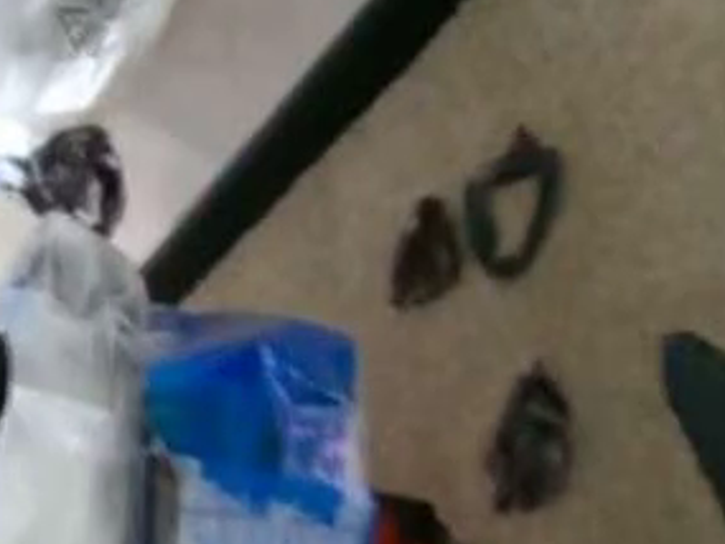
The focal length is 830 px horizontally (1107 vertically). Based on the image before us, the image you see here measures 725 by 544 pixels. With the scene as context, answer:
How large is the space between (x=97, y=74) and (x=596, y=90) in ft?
0.941

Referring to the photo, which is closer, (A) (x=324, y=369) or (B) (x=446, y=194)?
(A) (x=324, y=369)

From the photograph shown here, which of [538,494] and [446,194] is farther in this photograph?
[446,194]

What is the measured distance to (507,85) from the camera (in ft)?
1.800

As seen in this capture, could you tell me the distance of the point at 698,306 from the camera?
421 millimetres

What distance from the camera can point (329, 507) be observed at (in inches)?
8.26

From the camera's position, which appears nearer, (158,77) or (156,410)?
(156,410)

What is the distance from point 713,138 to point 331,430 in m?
0.305

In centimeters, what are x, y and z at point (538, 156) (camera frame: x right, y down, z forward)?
(10.0, -5.0, 51.2)

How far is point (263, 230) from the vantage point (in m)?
0.691

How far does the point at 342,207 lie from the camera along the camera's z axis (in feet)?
2.074

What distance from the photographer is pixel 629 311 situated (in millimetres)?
445

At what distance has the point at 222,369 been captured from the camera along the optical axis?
0.703ft

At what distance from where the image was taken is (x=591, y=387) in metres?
0.446

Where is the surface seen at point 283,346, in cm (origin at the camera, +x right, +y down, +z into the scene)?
(-2.1, 1.5, 21.5)

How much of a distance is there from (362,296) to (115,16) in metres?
0.224

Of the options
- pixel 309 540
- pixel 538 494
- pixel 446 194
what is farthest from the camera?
pixel 446 194

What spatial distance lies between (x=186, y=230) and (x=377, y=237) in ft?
0.626

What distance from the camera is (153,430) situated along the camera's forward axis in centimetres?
21.8

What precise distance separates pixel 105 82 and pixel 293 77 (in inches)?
7.08

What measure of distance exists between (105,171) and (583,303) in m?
0.282

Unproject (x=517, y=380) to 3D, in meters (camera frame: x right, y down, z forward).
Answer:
(0.083, 0.046, 0.475)

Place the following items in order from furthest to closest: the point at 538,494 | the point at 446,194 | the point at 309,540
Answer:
1. the point at 446,194
2. the point at 538,494
3. the point at 309,540
